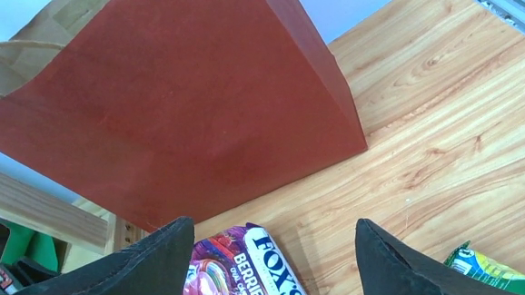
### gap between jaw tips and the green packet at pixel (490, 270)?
19.4 cm

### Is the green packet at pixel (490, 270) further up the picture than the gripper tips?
no

